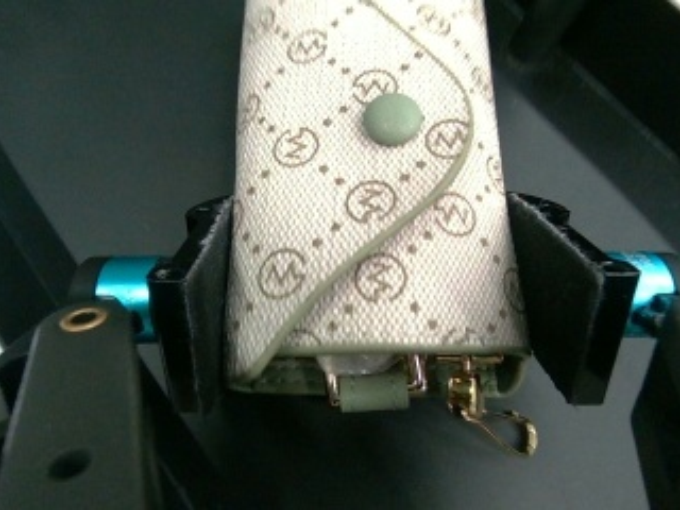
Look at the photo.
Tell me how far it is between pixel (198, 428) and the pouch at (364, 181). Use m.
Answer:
0.061m
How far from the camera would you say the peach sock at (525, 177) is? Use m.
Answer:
no peach sock visible
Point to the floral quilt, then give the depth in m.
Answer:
not in this picture
